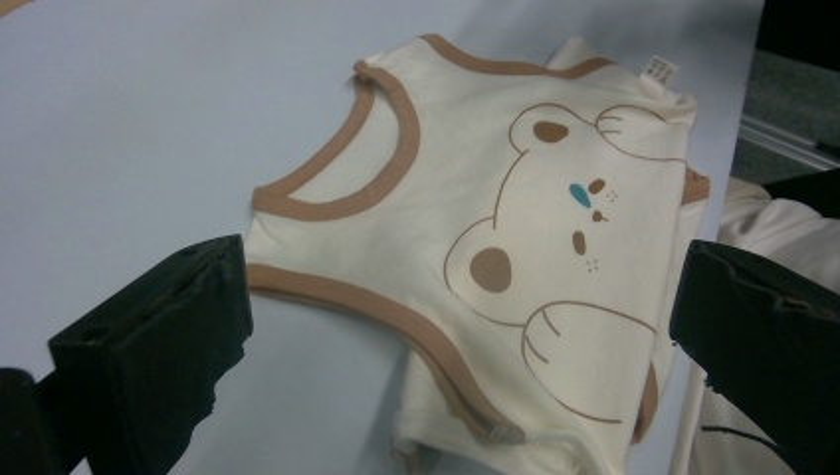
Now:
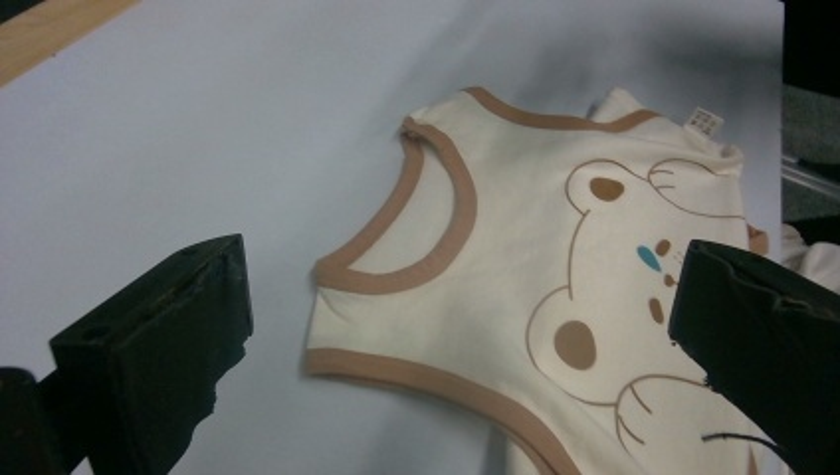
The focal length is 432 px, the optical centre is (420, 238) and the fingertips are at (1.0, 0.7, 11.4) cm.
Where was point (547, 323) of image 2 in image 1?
[467, 249]
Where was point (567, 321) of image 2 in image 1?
[487, 248]
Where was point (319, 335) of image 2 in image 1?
[251, 254]
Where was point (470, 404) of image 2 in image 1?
[380, 316]
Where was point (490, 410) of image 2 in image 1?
[397, 322]
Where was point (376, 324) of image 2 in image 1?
[306, 246]
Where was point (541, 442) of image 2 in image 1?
[441, 352]
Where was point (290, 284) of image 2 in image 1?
[229, 208]
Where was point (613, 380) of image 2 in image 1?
[524, 304]
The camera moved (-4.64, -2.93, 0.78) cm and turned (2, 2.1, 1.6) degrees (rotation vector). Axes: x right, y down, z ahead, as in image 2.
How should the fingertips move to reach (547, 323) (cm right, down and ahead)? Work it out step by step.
Match in image 1: (467, 249)
Lens distortion: small
Corrected for the turn = (467, 249) rotated by (-2, -2.1, -1.6) degrees = (452, 263)
Shift in x = 452 - 547 = -95 px
Pixels from centre = 452 - 420 = 32 px
Depth = (focal length * move right - pixels from centre * move ahead) / shift = (432 * (-4.64) - 32 * 0.78) / (-95) = (-2004.48 - 24.96) / (-95) = -2029.44 / (-95) = 21.4 cm
Right of the camera = (x - centre x) * depth / focal length = (547 - 420) * 21.4 / 432 = 6.3 cm
Down from the camera = (y - centre y) * depth / focal length = (323 - 238) * 21.4 / 432 = 4.2 cm
From the fingertips = (right, down, depth) - fingertips = (6.3, 4.2, 21.4) - (1.0, 0.7, 11.4) = (5.3, 3.5, 10.0) cm
Between the fingers? no
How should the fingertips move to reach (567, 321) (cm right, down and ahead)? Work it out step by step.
Match in image 1: (487, 248)
Lens distortion: small
Corrected for the turn = (487, 248) rotated by (-2, -2.1, -1.6) degrees = (471, 261)
Shift in x = 471 - 567 = -96 px
Pixels from centre = 471 - 420 = 51 px
Depth = (focal length * move right - pixels from centre * move ahead) / shift = (432 * (-4.64) - 51 * 0.78) / (-96) = (-2004.48 - 39.78) / (-96) = -2044.26 / (-96) = 21.3 cm
Right of the camera = (x - centre x) * depth / focal length = (567 - 420) * 21.3 / 432 = 7.2 cm
Down from the camera = (y - centre y) * depth / focal length = (321 - 238) * 21.3 / 432 = 4.1 cm
From the fingertips = (right, down, depth) - fingertips = (7.2, 4.1, 21.3) - (1.0, 0.7, 11.4) = (6.2, 3.4, 9.9) cm
Between the fingers? no
